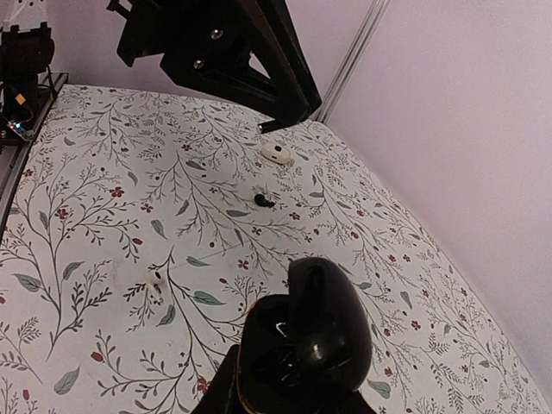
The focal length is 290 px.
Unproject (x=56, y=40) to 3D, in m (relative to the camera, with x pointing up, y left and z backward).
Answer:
(0.361, 0.482, -0.447)

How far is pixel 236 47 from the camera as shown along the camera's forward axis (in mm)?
152

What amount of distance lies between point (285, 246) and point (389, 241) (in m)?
0.216

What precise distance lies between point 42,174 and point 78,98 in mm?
245

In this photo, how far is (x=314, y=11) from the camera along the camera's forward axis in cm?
64.9

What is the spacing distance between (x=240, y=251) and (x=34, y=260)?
0.227 meters

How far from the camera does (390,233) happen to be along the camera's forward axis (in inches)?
20.01

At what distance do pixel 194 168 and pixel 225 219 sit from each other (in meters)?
0.108

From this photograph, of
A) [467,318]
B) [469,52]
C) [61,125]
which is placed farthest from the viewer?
[469,52]

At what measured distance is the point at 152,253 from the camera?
28.4cm

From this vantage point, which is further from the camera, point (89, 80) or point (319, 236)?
point (89, 80)

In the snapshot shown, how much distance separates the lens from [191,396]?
0.632 feet

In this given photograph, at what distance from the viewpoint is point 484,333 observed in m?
0.386

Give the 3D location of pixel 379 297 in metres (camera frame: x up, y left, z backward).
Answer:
(-0.123, -0.137, -0.366)

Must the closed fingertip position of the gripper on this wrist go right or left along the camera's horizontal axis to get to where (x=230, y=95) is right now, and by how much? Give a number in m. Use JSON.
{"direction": "left", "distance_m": 0.027}

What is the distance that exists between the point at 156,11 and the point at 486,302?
2.172 ft

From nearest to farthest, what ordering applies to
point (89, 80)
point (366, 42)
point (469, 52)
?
point (469, 52) < point (89, 80) < point (366, 42)

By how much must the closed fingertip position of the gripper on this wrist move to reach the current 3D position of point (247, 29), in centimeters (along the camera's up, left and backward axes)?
(13.9, 1.6, -3.4)

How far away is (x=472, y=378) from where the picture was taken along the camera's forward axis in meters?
0.301

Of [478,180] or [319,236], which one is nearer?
[319,236]

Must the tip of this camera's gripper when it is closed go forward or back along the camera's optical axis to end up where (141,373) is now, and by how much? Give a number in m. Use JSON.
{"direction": "forward", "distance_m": 0.096}

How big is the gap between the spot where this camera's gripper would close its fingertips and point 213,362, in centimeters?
16.4

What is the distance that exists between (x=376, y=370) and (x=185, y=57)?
0.332 metres

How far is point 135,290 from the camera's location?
0.800ft

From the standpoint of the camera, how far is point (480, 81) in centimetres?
48.0

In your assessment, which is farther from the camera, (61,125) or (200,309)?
(61,125)

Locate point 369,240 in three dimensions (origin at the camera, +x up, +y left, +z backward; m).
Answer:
(-0.057, -0.152, -0.462)
